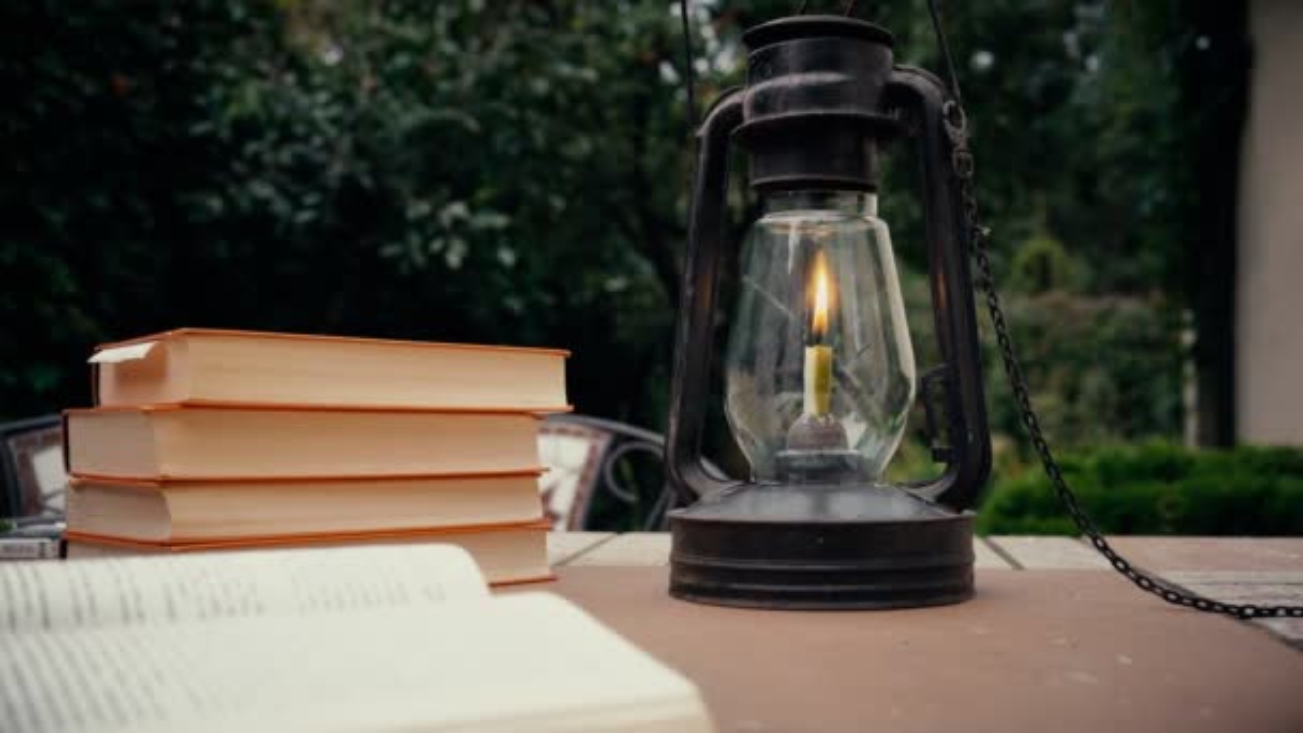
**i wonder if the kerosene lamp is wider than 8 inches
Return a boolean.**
False

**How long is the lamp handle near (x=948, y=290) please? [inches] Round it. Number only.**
7

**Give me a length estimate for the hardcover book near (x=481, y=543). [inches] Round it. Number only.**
8

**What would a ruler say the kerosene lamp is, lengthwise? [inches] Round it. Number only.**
10

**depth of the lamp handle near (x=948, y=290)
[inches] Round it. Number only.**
32

